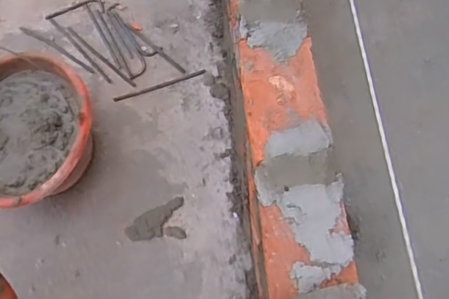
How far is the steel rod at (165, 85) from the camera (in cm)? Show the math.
Endpoints: (113, 101), (206, 70)
True span ≈ 19.2 cm
Apparent span = sqrt((206 - 113)^2 + (101 - 70)^2) = 98 px
Focal length ≈ 500 px
Depth = focal length * true span / apparent span = 500 * 19.2 / 98 = 98.0 cm
